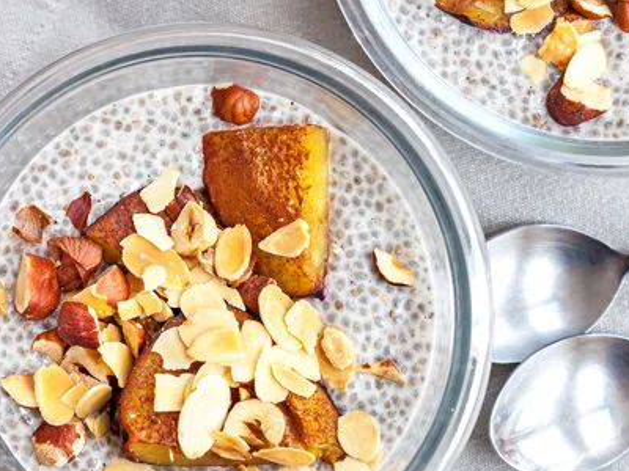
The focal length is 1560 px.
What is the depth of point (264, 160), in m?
0.346
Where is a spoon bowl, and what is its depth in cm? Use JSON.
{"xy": [579, 405], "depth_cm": 38.2}
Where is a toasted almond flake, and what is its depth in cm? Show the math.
Location: (203, 416)
Opposite edges: (187, 457), (219, 377)
Size in pixels = sqrt((219 - 187)^2 + (457 - 377)^2) = 86 px
Physical size ≈ 1.9 cm
Depth = focal length * physical size / size in pixels = 1560 * 1.9 / 86 = 34.5 cm
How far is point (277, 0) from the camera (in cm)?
37.8
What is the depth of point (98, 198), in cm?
35.4
